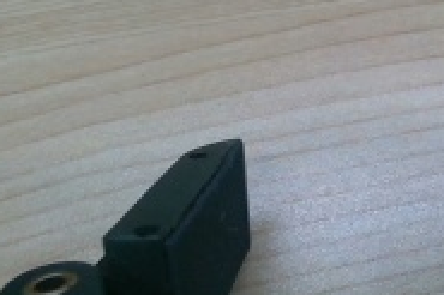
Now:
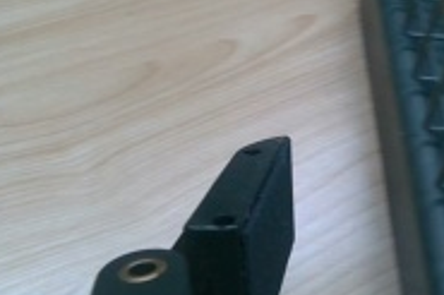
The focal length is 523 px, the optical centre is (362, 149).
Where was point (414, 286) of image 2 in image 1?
out of view
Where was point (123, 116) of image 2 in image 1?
out of view
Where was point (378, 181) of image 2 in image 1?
out of view
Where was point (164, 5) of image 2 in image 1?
out of view
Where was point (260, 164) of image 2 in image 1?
on the gripper
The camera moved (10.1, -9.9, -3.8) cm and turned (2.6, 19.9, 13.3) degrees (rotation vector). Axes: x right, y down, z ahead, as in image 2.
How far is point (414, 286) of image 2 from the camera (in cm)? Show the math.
Match in image 1: out of view, so can't triangulate
Estimated depth ≈ 20.2 cm
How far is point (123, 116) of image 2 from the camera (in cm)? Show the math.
Match in image 1: out of view, so can't triangulate
Estimated depth ≈ 24.1 cm
